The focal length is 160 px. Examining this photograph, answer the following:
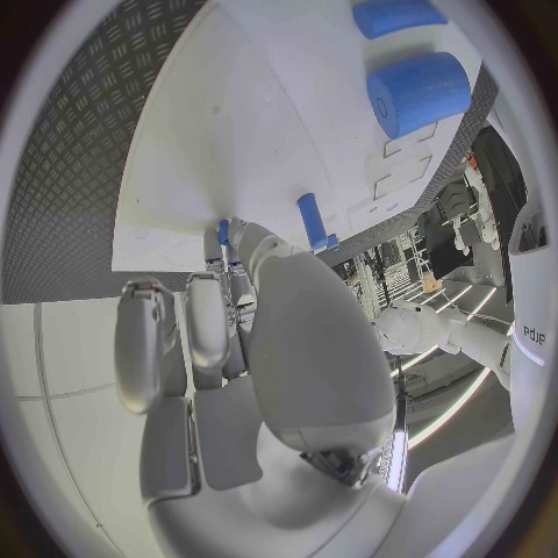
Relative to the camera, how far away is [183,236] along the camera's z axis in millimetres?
138

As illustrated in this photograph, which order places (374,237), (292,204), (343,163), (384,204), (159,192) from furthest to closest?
(374,237) → (384,204) → (292,204) → (343,163) → (159,192)

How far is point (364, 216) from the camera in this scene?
22.9 centimetres

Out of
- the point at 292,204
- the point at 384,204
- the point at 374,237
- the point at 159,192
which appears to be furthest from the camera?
the point at 374,237

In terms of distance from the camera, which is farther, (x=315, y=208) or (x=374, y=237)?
(x=374, y=237)

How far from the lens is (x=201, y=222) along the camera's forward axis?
129 millimetres

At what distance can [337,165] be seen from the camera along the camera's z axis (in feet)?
0.369

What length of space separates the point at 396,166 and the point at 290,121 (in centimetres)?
11.4

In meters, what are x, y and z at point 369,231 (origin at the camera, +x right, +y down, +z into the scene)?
(0.243, -0.094, 0.348)

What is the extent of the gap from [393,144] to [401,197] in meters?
0.137

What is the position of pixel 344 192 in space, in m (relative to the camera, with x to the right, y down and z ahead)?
(0.079, -0.076, 0.152)

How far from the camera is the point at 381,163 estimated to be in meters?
0.108

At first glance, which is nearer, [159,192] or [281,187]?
[159,192]

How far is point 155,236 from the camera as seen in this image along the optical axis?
0.120m

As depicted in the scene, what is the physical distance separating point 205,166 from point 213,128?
0.022 metres

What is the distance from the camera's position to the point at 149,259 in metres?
0.154

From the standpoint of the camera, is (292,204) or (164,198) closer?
(164,198)

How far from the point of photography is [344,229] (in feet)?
0.871

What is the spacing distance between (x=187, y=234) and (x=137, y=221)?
0.051 m

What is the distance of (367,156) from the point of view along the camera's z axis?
0.343 feet

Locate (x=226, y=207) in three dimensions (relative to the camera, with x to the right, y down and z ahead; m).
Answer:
(-0.039, -0.047, 0.123)
